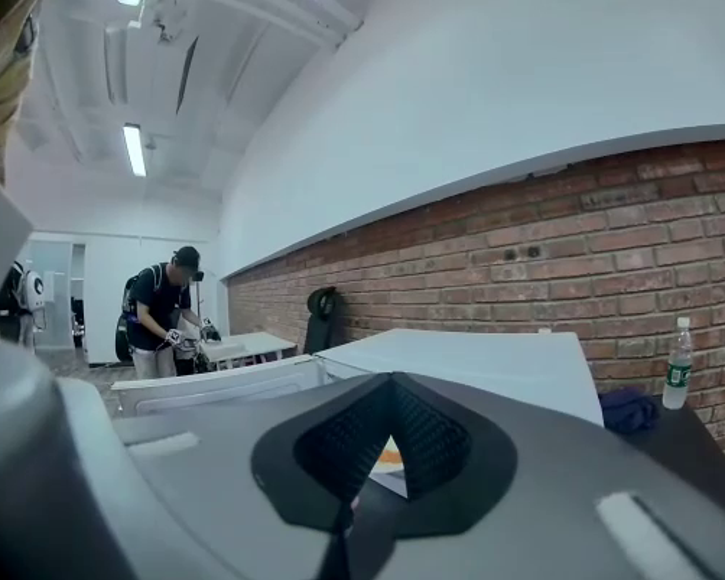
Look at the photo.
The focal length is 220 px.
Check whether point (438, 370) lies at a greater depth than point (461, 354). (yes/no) No
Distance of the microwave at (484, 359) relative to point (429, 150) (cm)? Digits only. 63.6
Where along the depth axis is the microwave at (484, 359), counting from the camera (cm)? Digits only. 29.6
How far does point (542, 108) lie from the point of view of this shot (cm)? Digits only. 32.8
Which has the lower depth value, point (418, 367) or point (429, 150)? point (418, 367)
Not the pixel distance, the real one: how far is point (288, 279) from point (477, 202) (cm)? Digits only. 147.2
